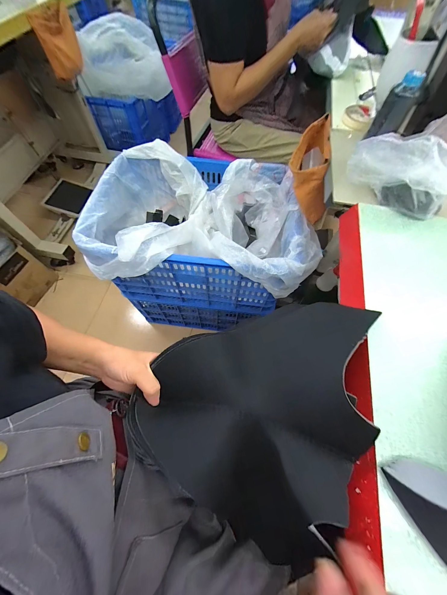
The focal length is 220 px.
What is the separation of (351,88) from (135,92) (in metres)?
1.16

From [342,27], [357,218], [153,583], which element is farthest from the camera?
[342,27]

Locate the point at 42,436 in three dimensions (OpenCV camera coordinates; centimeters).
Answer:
(-14.8, 11.4, 17.7)

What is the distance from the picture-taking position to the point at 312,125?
559mm

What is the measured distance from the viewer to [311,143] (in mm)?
591

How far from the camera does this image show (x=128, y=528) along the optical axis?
243 millimetres

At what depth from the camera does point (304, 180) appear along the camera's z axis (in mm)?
509

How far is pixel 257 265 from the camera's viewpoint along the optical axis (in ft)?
1.64

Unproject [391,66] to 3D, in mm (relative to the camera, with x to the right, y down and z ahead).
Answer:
(354, -488, 455)

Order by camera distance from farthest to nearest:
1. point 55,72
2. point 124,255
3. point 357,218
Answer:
point 55,72, point 124,255, point 357,218

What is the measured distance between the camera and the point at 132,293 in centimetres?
77.6

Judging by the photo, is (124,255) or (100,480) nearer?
(100,480)

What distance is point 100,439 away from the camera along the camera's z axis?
0.22 m

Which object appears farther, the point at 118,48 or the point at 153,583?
the point at 118,48

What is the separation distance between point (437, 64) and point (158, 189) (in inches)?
29.55

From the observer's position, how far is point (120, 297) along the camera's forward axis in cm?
122.8

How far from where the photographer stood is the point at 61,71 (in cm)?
91.2

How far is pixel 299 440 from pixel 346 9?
1.00 m

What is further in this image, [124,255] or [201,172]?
[201,172]

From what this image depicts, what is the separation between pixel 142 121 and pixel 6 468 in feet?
5.64

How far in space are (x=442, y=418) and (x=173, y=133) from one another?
214.9cm

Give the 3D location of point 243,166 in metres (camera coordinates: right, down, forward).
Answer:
(0.064, -0.417, 0.686)

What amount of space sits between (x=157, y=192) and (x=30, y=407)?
0.80 m
